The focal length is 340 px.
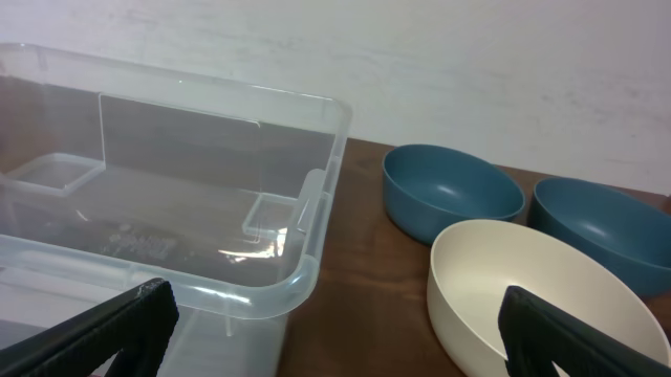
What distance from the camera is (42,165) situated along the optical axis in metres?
0.407

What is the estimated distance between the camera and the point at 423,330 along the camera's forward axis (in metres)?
0.293

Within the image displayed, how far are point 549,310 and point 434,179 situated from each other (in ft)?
1.393

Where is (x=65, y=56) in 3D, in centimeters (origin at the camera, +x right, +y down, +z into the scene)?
(-28.8, -14.2, 36.4)

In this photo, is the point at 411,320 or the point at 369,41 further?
the point at 369,41

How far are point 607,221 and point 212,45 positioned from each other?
0.631m

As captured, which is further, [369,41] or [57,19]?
[57,19]

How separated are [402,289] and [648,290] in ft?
0.811

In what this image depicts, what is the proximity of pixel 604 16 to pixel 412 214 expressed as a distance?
415 mm

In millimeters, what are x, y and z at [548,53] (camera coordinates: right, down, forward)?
(328, -202, 510)

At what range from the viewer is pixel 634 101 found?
530mm

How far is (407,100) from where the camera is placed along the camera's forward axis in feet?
1.871

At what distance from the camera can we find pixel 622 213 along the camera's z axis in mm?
428

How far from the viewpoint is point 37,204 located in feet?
1.180

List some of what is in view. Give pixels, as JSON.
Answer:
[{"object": "cream bowl", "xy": [525, 283]}]

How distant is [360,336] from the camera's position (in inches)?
11.03

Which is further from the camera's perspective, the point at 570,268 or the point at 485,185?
the point at 485,185

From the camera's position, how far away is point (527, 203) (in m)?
0.510
